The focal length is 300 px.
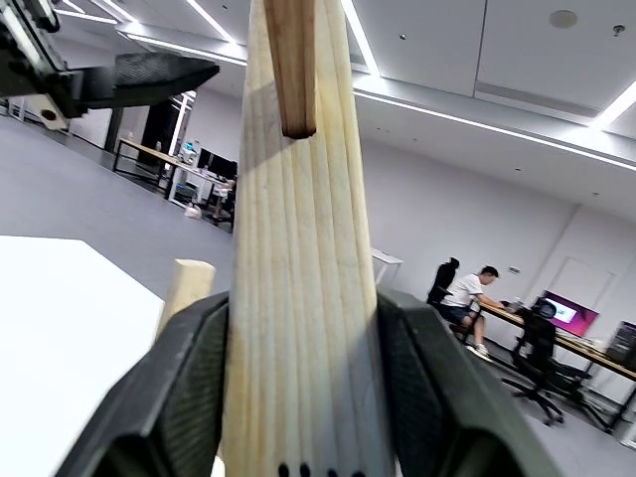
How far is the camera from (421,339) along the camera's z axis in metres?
0.06

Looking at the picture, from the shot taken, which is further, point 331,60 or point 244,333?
point 331,60

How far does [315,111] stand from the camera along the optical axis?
0.297ft

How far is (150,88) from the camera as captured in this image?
0.591ft

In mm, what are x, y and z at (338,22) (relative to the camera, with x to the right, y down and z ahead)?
(9, -87, 108)

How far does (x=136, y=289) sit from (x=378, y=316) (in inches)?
26.24

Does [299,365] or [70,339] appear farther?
[70,339]

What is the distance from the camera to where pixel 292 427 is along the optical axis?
2.85 inches

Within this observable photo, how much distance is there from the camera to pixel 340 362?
7.5 centimetres

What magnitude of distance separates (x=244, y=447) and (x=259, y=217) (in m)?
0.06

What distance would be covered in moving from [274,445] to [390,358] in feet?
0.11

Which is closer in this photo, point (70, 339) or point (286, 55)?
point (286, 55)

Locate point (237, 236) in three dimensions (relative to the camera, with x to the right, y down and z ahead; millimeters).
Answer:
(-22, -9, 89)

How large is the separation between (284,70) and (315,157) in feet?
0.08

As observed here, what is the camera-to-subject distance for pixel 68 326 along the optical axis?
18.26 inches

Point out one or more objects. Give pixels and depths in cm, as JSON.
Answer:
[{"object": "darker crossbar peg", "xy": [292, 71], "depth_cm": 7.7}]

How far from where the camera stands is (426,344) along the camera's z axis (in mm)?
61

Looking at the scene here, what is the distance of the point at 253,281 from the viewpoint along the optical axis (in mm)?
83
